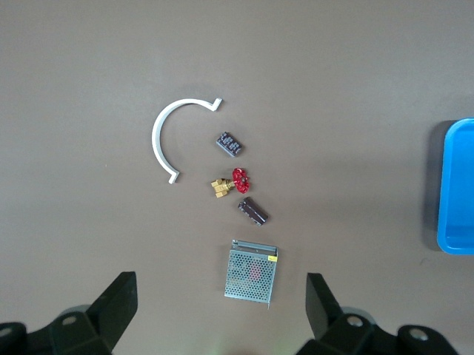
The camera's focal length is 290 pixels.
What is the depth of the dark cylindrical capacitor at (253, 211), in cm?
58.0
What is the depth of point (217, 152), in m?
0.597
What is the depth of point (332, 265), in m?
0.618
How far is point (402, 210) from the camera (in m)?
0.584
